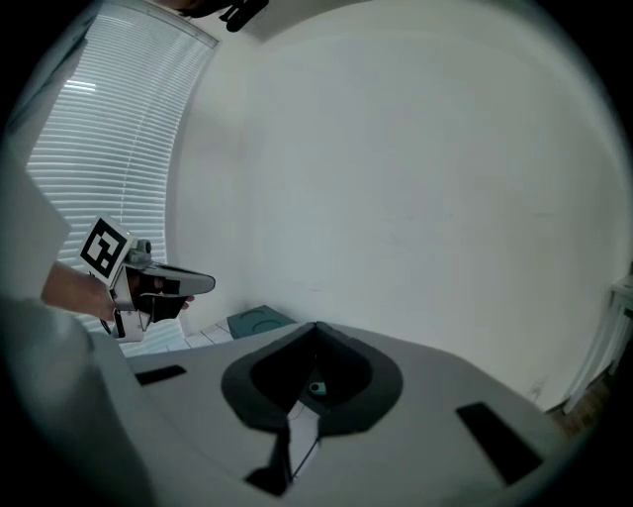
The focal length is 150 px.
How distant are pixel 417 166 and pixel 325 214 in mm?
282

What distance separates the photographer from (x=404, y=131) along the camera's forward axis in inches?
12.08

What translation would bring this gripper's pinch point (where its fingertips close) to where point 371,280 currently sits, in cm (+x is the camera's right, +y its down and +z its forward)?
(15.5, 2.5, 28.5)

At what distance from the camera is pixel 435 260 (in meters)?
0.314

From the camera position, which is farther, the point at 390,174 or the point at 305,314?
the point at 305,314

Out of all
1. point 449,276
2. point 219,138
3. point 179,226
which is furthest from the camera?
point 219,138

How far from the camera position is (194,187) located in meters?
0.439

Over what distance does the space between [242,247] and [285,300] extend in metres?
0.294

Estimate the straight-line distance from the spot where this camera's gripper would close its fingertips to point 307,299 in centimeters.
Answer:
39.5

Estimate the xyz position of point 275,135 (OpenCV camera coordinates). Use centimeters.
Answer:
(-16.2, -45.2, 48.2)

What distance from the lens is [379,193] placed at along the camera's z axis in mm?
361

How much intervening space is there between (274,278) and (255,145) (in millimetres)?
563

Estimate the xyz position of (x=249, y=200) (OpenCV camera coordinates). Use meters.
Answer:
(-0.276, -0.210, 0.562)

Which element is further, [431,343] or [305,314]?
[305,314]

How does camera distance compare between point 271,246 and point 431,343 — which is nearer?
point 431,343

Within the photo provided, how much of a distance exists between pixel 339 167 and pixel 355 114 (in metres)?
0.189

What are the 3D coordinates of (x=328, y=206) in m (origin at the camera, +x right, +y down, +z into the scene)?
(0.034, -0.133, 0.425)

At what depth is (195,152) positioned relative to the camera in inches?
16.70

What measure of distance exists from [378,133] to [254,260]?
0.611 metres

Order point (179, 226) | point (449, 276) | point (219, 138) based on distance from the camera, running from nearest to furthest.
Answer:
point (449, 276) → point (179, 226) → point (219, 138)

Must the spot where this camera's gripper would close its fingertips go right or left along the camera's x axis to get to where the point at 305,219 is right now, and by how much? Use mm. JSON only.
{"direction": "left", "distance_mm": 31}

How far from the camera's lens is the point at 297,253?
1.595ft

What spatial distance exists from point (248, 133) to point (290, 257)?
609mm

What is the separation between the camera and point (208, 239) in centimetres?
49.5

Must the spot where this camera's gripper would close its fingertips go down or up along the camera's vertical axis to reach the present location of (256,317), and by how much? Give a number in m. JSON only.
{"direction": "down", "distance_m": 0.149}

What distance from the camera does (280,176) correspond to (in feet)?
1.599

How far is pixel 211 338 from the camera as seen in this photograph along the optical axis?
39.0 cm
